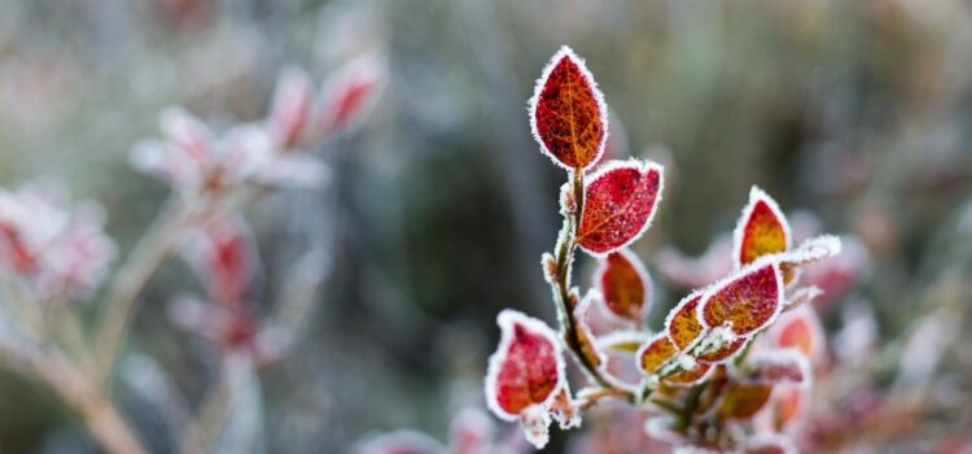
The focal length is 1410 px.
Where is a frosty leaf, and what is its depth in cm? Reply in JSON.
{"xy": [569, 112], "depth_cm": 21.2}
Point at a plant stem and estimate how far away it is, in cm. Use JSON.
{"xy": [564, 286], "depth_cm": 21.1}
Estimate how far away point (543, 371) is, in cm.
22.4
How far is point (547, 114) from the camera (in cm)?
21.2
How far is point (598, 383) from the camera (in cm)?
23.0
